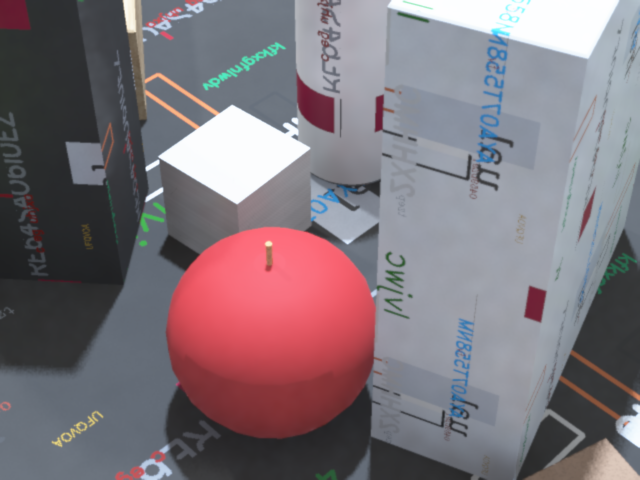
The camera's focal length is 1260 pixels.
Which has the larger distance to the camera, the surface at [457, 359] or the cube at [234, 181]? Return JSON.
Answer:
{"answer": "cube at [234, 181]"}
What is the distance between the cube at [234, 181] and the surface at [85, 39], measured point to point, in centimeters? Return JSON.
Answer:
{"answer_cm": 10.1}
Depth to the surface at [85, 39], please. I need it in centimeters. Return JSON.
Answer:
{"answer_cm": 48.1}
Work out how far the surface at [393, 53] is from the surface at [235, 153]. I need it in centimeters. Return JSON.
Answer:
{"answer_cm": 19.8}
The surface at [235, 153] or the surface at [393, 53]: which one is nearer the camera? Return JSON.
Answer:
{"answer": "surface at [393, 53]"}
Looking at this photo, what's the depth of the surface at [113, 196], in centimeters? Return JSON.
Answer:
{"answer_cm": 54.2}
